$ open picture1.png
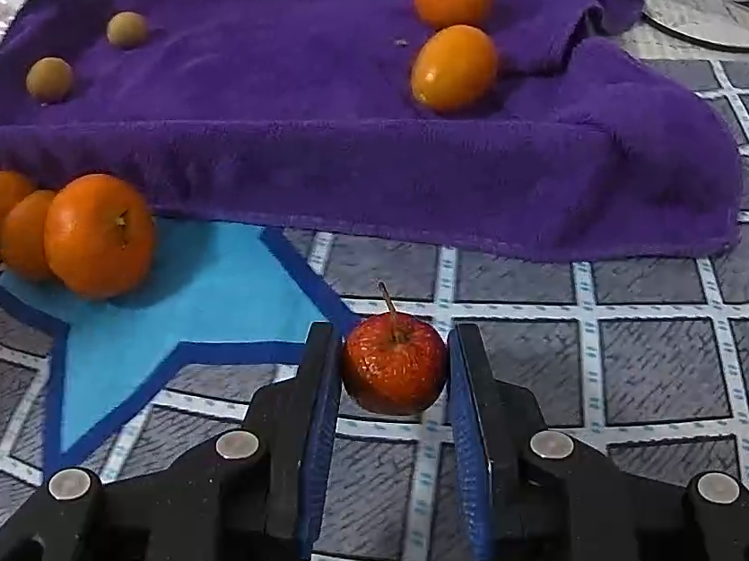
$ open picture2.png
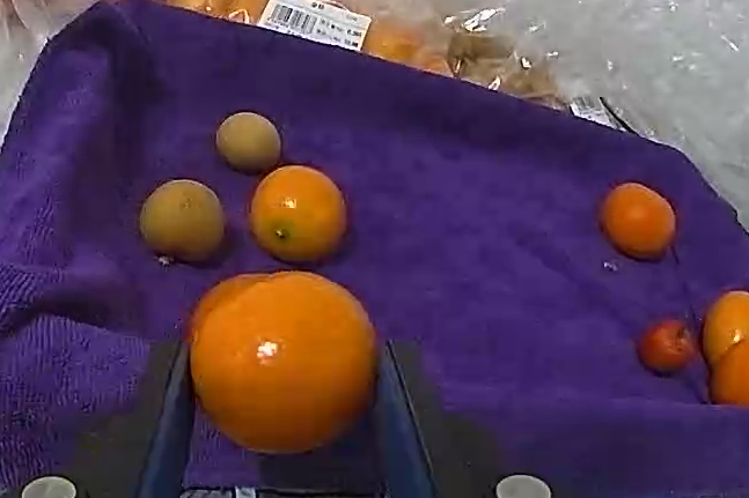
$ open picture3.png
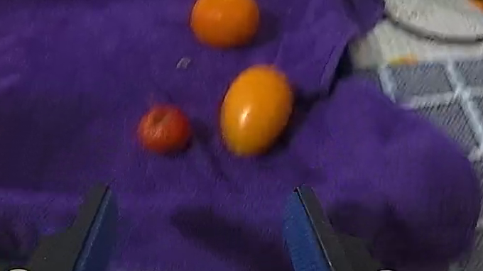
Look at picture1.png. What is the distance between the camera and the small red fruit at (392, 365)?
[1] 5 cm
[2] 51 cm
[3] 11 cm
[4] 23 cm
3
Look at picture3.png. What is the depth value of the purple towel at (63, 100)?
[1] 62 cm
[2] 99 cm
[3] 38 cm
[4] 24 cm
4
